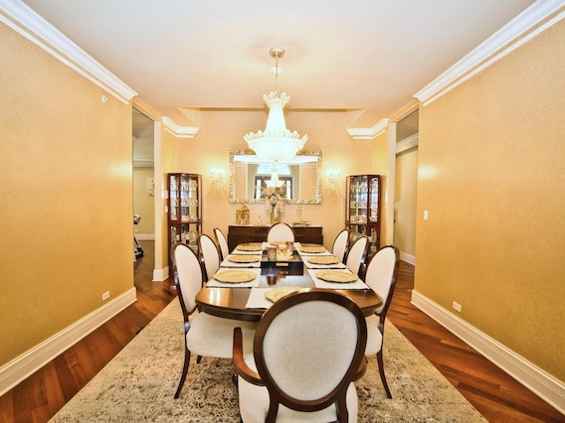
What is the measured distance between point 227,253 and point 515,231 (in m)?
2.77

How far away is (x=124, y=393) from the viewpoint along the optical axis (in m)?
1.75

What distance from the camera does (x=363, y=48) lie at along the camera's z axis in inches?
92.9

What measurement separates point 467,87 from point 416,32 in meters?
0.87

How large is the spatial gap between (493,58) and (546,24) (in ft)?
1.37

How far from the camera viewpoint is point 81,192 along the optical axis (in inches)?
96.6

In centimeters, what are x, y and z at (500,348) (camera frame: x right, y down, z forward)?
(172, 108, 219)

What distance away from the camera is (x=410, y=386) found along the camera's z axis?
191cm

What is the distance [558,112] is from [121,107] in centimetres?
394

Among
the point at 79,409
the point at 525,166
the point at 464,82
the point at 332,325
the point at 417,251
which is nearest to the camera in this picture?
the point at 332,325

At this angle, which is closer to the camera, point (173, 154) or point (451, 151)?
point (451, 151)

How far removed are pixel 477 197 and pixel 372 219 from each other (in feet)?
7.31

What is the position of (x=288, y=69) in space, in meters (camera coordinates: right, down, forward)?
(0.06, -1.45, 2.73)

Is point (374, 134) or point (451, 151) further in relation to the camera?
point (374, 134)

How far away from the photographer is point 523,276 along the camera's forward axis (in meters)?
2.05

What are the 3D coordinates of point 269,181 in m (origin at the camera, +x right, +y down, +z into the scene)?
(-0.26, -0.55, 4.90)

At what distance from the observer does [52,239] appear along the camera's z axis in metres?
2.15

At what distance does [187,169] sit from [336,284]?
3.85m

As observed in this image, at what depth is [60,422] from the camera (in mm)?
1499

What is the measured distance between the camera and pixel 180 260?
186cm

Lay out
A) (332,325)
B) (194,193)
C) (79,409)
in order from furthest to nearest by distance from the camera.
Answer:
(194,193)
(79,409)
(332,325)

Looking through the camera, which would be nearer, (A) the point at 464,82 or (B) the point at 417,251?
(A) the point at 464,82

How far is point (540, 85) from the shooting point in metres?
1.93
